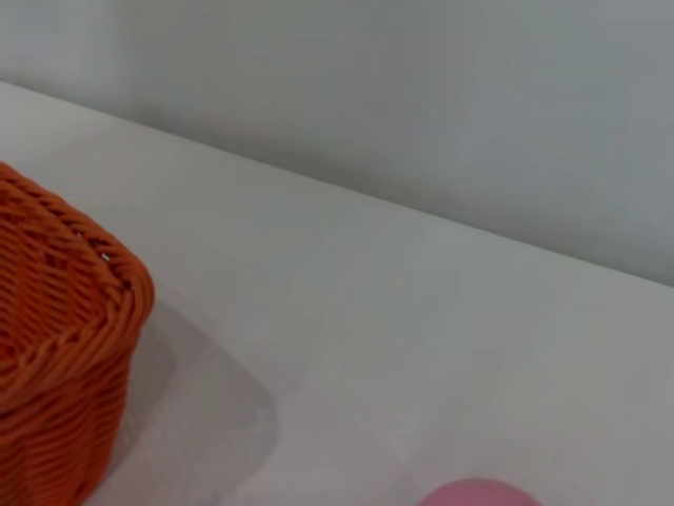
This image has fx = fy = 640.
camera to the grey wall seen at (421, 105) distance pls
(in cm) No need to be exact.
42

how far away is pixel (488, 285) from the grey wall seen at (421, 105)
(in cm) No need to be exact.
13

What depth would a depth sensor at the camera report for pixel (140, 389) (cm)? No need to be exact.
34

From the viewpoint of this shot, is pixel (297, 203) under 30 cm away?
no

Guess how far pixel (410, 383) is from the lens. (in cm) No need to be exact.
34

